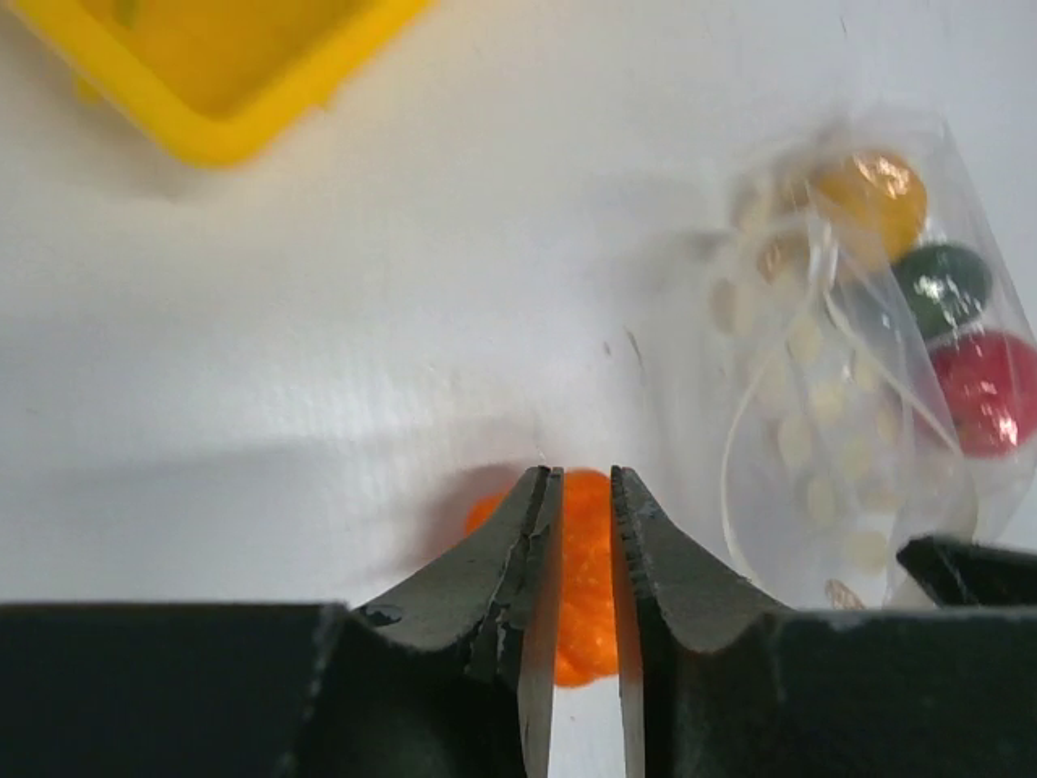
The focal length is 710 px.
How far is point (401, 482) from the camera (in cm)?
28.5
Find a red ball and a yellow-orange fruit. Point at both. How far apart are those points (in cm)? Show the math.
Red ball: pixel (990, 389), depth ≈ 42.9 cm
Yellow-orange fruit: pixel (869, 195), depth ≈ 42.6 cm
Difference across the image ≈ 14.1 cm
Depth difference = 42.9 - 42.6 = 0.3 cm
Straight-line distance = √(difference across the image² + depth difference²) = √(14.1² + 0.3²) = 14.1 cm
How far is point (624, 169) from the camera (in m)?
0.35
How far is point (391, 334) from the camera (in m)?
0.29
